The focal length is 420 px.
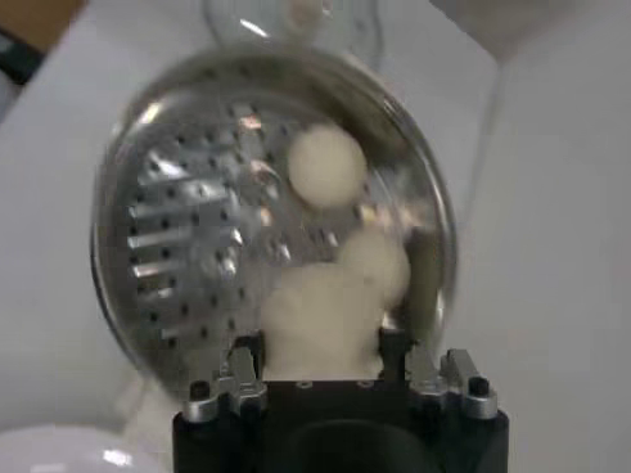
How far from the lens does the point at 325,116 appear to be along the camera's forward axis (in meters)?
0.414

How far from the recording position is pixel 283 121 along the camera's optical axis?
1.337 ft

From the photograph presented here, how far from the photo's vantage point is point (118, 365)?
0.433 metres

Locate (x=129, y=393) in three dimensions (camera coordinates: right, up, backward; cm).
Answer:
(-14.2, -11.9, -31.3)

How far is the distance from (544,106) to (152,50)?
1.898 feet

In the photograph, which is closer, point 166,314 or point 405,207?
point 166,314

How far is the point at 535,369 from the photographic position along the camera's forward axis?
1.578ft

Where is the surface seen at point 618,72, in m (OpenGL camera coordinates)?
(0.408, 0.221, -0.580)

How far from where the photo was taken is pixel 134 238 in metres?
0.325

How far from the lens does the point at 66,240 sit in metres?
0.432

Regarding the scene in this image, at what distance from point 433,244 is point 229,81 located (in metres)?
0.234

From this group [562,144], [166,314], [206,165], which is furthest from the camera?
[562,144]

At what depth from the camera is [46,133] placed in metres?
0.442

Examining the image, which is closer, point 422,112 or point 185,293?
point 185,293

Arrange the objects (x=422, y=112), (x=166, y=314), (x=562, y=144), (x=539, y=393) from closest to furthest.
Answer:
(x=166, y=314)
(x=539, y=393)
(x=562, y=144)
(x=422, y=112)

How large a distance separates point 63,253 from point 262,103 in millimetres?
257

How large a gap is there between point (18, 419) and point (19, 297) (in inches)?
4.52

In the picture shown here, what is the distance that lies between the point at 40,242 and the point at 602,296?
593 mm

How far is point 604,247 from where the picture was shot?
482 mm

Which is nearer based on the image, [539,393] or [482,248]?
[539,393]

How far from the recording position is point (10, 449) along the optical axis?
363mm

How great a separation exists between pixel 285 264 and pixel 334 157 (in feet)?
0.340

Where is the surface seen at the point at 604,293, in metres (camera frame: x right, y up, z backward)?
(0.310, -0.061, -0.458)
